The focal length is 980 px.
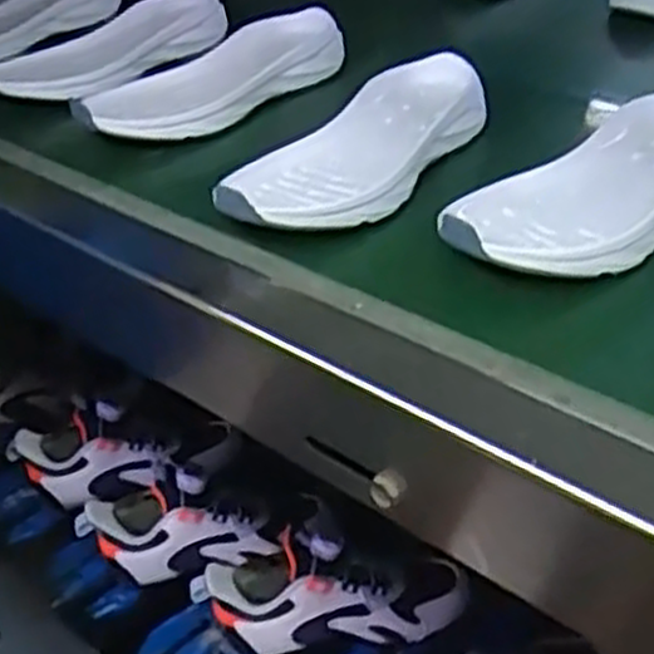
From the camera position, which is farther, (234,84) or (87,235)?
(234,84)

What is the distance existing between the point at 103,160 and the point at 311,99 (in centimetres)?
15.6

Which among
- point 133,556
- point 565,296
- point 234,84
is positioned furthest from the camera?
point 133,556

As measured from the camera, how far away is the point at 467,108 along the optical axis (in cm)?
59.1

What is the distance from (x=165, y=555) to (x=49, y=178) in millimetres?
359

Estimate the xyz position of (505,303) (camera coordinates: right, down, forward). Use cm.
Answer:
(8.9, -1.2, 49.1)

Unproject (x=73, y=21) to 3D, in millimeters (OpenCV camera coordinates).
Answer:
(-222, -267, 849)

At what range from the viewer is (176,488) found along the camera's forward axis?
0.844 metres

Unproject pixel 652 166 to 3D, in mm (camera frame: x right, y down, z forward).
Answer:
(180, -89, 536)

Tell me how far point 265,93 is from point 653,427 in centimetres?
38.7

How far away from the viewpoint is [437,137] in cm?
57.8

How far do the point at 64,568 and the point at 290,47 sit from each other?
0.508 m

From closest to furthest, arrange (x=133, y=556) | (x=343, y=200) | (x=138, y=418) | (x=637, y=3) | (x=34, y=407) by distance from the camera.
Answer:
1. (x=343, y=200)
2. (x=637, y=3)
3. (x=133, y=556)
4. (x=138, y=418)
5. (x=34, y=407)

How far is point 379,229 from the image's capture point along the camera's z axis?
21.14 inches

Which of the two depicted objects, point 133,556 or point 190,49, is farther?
point 133,556

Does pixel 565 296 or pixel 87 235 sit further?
pixel 87 235

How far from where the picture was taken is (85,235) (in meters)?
0.575

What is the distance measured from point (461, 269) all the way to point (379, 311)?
2.29 inches

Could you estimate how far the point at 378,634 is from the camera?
79.4 centimetres

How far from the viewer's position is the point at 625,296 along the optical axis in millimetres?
478

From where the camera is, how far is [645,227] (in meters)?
0.478

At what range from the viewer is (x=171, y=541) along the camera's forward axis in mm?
841

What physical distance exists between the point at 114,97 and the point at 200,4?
0.148 meters
